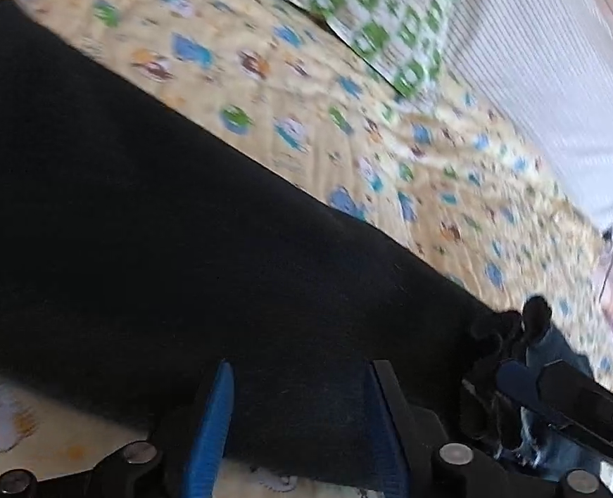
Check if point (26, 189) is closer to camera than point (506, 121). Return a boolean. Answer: True
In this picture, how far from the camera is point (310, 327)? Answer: Point (310, 327) sits about 7.3 in away.
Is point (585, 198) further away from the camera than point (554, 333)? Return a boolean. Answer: True
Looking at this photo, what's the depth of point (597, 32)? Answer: 23.5 in, roughly.
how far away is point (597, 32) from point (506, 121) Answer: 11.1 in
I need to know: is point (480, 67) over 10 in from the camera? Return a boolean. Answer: True
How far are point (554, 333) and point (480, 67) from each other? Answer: Looks like 20.9 in.
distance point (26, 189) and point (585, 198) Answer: I'd say 39.7 in.
